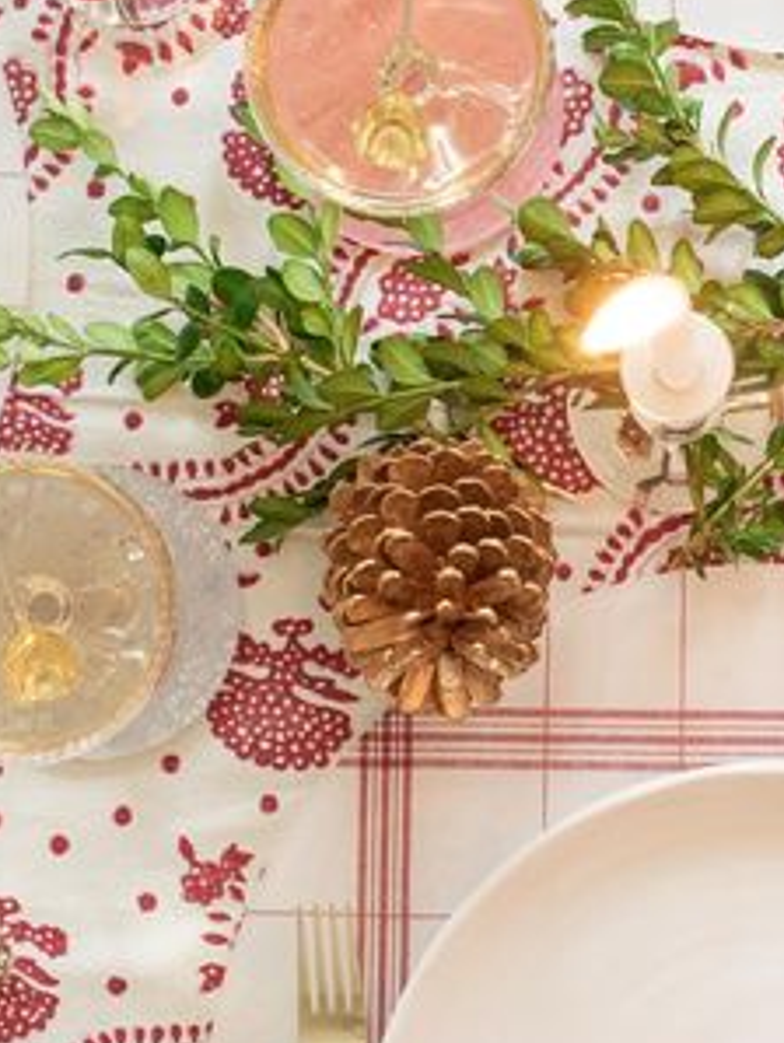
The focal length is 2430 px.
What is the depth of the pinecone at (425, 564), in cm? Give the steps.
Endpoints: (445, 442), (445, 720)
Real span ≈ 12.2 cm
Span in the image = 720 − 442 = 278 px
Distance = focal length × real span ÷ span in the image = 2430 × 12.2 ÷ 278 = 106.6 cm
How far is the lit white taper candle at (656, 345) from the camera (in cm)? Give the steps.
Endpoints: (610, 289), (715, 420)
Real span ≈ 7.0 cm
Span in the image = √((715 − 610)² + (420 − 289)²) = 168 px
Distance = focal length × real span ÷ span in the image = 2430 × 7.0 ÷ 168 = 101.2 cm
